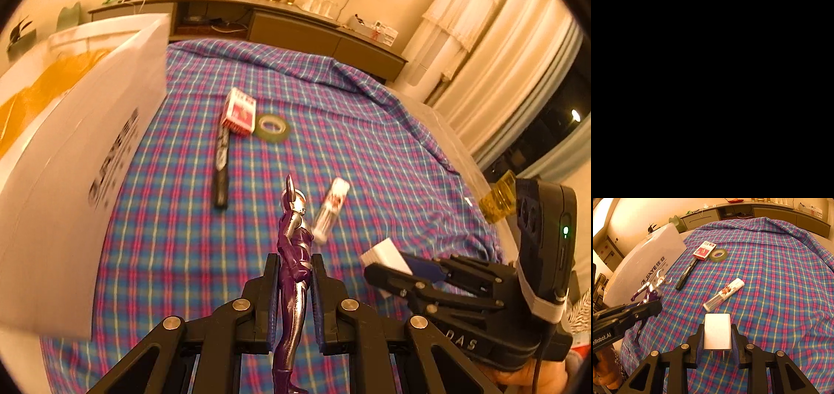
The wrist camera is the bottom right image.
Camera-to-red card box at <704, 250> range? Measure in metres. 0.269 meters
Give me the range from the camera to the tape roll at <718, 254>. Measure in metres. 0.266 meters
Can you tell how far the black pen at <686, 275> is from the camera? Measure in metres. 0.244 meters
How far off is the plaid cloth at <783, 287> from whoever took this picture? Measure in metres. 0.161 meters
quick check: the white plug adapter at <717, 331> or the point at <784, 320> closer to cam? the white plug adapter at <717, 331>
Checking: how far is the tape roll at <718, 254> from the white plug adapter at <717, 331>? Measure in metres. 0.222 meters
